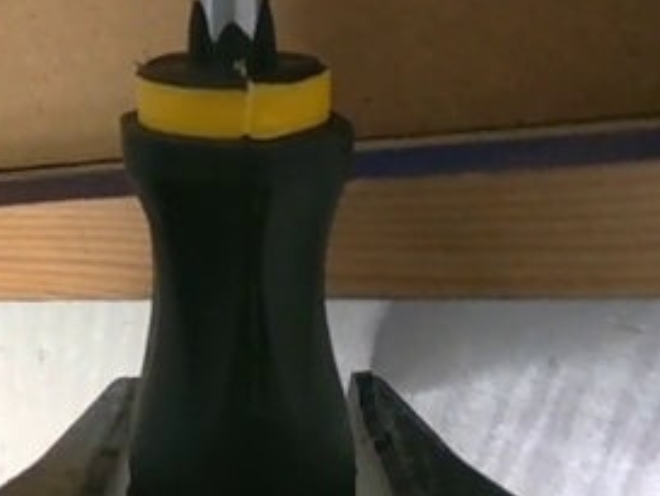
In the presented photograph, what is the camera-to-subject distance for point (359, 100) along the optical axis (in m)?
0.132

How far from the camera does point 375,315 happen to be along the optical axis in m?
0.150

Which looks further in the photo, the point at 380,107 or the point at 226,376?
the point at 380,107

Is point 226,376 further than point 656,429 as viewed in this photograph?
No

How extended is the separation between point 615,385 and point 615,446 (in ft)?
0.035

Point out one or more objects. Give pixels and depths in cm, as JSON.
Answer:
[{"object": "screwdriver", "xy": [238, 315], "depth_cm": 10.9}]

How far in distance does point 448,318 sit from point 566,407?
20 mm

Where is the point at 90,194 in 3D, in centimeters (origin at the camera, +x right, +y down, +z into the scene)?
(-3.4, -0.7, 14.4)

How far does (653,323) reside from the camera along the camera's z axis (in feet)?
0.439

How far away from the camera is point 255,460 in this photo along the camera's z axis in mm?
111

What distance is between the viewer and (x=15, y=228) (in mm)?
152

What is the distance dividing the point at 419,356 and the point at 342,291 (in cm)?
2.1

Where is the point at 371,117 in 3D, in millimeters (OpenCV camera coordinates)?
(5, -16, 132)

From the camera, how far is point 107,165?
14.9 centimetres

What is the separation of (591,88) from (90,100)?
6.8 centimetres

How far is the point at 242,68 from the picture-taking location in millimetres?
108

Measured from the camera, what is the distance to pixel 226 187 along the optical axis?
10.5 centimetres

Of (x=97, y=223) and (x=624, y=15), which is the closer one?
(x=624, y=15)
